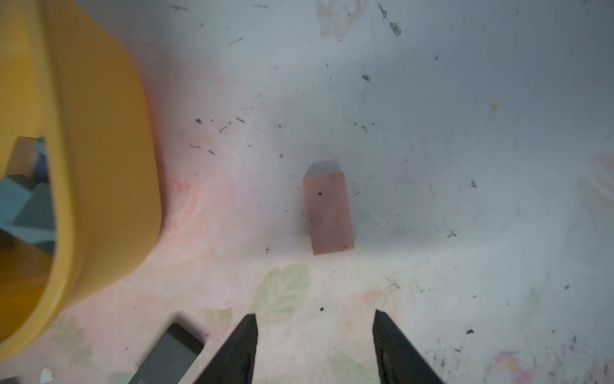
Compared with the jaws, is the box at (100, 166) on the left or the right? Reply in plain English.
To line up with the box at (100, 166), the gripper must shift left.

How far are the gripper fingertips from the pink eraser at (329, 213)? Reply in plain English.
The Euclidean distance from the gripper fingertips to the pink eraser at (329, 213) is 5.5 cm.

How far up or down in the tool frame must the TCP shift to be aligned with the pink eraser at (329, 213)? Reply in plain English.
For the arm to point straight at the pink eraser at (329, 213), its up/down shift in the gripper's frame is 2.3 cm up.

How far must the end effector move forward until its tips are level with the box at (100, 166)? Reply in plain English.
The approach-axis offset between the TCP and the box at (100, 166) is 2.0 cm.

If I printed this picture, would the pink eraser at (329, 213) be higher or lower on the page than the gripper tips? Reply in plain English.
The pink eraser at (329, 213) is higher in the picture.

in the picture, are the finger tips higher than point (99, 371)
Yes.

